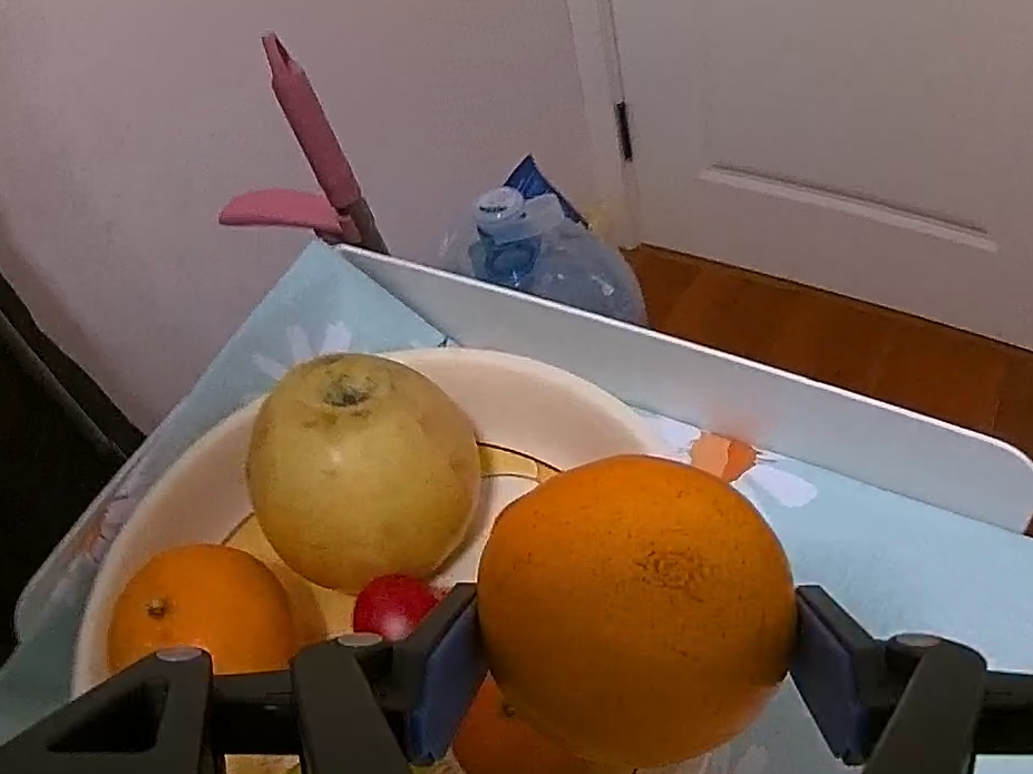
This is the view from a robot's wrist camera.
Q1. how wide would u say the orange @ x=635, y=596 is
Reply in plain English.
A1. Something like 1.9 in.

